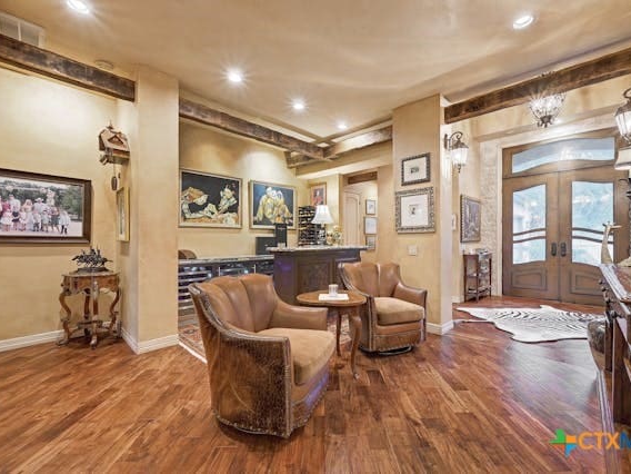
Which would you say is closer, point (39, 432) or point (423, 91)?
point (39, 432)

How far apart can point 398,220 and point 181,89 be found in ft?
11.0

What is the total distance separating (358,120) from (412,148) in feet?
3.81

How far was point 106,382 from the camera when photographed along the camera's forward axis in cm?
268

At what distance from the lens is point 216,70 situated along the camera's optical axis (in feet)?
11.0

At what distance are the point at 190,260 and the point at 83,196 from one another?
5.01ft

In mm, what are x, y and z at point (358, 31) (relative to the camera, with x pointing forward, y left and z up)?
(2659, -389, 1836)

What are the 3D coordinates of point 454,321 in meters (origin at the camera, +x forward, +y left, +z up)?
(4.40, -2.11, -1.26)

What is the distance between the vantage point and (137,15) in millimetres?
2513

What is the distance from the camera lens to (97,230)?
4034 millimetres

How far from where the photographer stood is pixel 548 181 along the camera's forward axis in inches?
223

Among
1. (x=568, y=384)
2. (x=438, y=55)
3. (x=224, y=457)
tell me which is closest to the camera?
(x=224, y=457)

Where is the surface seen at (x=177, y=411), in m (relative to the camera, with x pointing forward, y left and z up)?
(2.22, 1.00, -1.27)

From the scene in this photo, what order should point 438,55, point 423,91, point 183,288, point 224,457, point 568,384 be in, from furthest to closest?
point 183,288 → point 423,91 → point 438,55 → point 568,384 → point 224,457

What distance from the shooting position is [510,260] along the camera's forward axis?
20.1 ft

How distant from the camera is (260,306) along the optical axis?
257 centimetres

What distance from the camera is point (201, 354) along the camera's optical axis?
3.31 m

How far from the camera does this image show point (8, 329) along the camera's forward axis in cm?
346

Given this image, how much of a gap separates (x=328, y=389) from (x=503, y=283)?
213 inches

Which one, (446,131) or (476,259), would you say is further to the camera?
(476,259)

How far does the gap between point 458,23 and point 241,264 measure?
4.37 m

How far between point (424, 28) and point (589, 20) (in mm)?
1417

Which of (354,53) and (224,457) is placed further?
(354,53)
